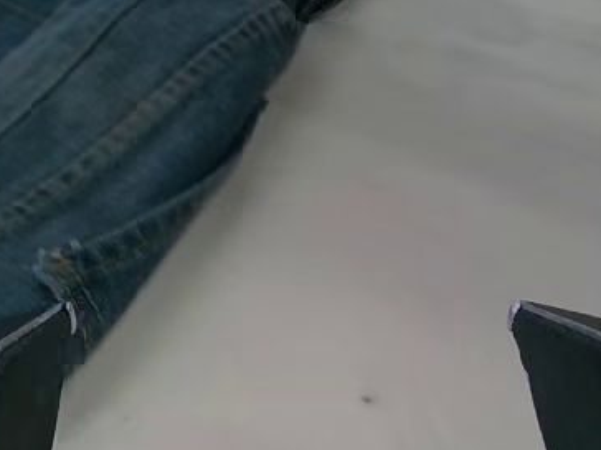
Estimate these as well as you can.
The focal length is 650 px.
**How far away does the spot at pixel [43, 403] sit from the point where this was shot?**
Approx. 86 mm

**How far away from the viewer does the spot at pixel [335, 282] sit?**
Approx. 232 mm

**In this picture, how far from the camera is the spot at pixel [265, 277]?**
Approx. 232 mm

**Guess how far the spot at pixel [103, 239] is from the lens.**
Approx. 209 mm

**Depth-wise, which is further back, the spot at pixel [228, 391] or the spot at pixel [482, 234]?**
The spot at pixel [482, 234]

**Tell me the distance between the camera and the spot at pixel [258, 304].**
Approx. 223 mm

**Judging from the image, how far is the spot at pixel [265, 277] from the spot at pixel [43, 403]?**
Approx. 148 mm

